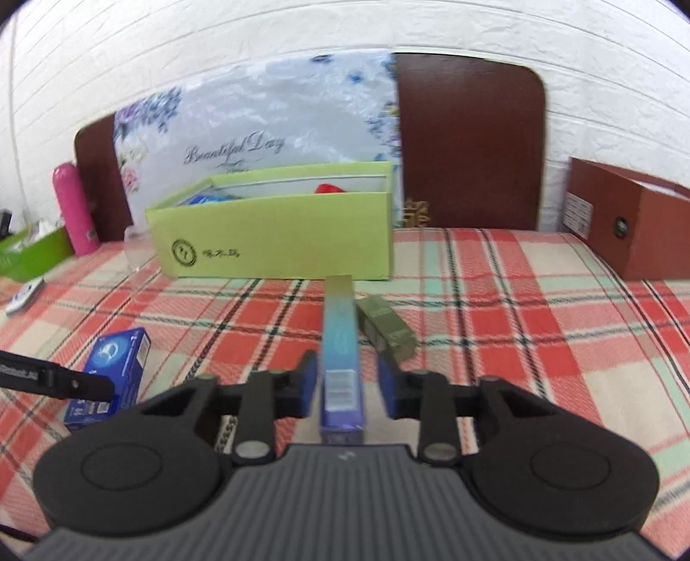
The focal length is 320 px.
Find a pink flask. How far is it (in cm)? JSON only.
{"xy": [82, 242], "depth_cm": 48.2}
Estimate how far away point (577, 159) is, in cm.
34.0
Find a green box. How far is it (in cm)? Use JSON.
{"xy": [329, 234], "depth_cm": 29.2}
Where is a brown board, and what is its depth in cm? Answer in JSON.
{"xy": [473, 118], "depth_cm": 35.6}
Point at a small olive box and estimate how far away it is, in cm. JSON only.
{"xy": [384, 328], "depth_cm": 22.4}
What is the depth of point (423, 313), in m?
0.268
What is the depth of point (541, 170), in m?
0.368
